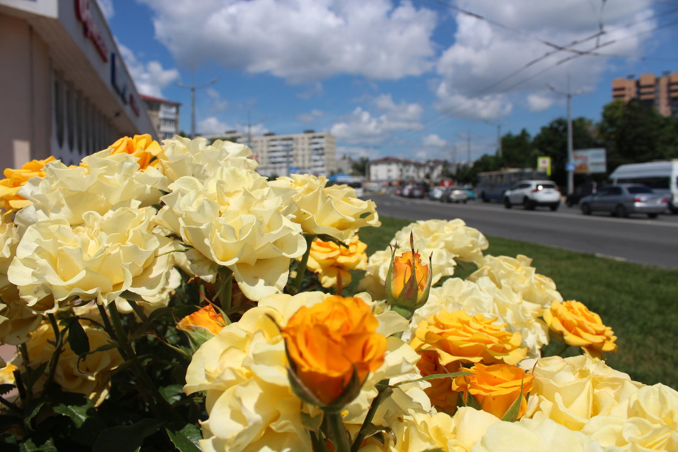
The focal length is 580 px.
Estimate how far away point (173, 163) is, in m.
0.36
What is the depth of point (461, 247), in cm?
39.3
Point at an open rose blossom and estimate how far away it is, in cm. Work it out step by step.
Pixel: (460, 348)
Edge pixels: (417, 364), (518, 332)
Size in the image = √((518 - 417)² + (364 - 332)²) = 106 px
True size ≈ 6.4 cm
Distance = focal length × true size / size in the image = 580 × 6.4 / 106 = 35.0 cm
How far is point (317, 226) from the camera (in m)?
0.35
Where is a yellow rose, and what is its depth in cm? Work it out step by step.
Pixel: (90, 259)
Edge pixels: (7, 274), (170, 247)
Size in the image = √((170 - 7)² + (274 - 247)²) = 165 px
True size ≈ 9.5 cm
Distance = focal length × true size / size in the image = 580 × 9.5 / 165 = 33.4 cm
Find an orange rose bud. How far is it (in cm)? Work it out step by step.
Pixel: (332, 351)
Edge pixels: (314, 404), (350, 296)
Size in the image = √((350 - 314)² + (404 - 296)²) = 114 px
True size ≈ 5.9 cm
Distance = focal length × true size / size in the image = 580 × 5.9 / 114 = 30.0 cm
